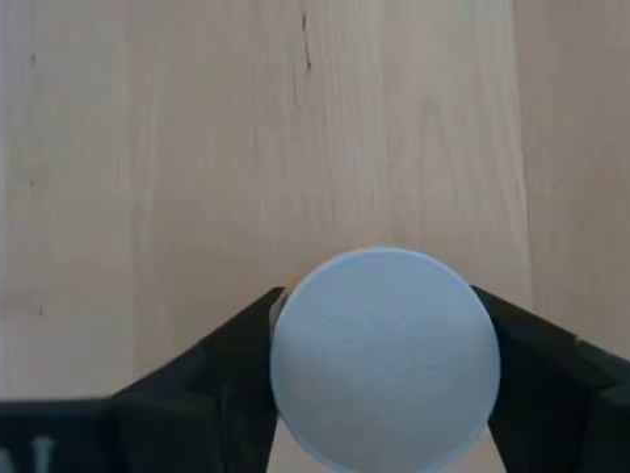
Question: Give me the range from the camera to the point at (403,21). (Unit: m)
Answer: Depth: 0.150 m.

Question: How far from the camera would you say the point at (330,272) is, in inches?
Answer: That's 3.2 in.

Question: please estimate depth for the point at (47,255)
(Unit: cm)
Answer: It's 16.1 cm away.

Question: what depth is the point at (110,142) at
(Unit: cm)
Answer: 16.1 cm, roughly.

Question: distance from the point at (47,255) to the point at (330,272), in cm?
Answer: About 12.8 cm apart.

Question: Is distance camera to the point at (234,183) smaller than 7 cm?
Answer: nope

